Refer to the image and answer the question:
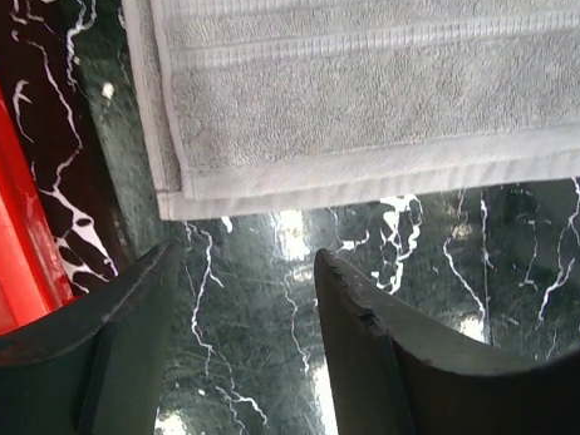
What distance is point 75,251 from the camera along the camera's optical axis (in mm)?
238

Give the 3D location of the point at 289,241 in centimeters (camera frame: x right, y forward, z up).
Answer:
(-0.1, 26.3, -1.3)

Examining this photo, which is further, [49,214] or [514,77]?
[514,77]

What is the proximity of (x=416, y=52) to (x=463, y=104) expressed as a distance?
0.126 ft

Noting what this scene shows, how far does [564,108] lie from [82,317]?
0.273 m

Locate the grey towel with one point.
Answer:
(388, 83)

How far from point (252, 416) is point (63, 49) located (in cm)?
22.8

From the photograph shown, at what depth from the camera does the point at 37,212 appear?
0.213m

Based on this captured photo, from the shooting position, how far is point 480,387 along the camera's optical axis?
0.047m

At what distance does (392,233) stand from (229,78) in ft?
0.405

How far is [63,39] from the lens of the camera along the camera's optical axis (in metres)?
0.205

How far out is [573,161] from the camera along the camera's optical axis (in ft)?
0.928

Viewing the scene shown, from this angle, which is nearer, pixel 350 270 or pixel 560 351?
pixel 350 270

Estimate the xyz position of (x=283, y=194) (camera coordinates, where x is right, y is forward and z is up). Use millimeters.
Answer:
(-4, 247, 11)

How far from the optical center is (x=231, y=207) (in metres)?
0.240

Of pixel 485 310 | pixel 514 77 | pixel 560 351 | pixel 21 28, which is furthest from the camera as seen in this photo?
pixel 560 351

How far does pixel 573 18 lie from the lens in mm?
256

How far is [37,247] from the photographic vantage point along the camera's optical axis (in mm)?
167
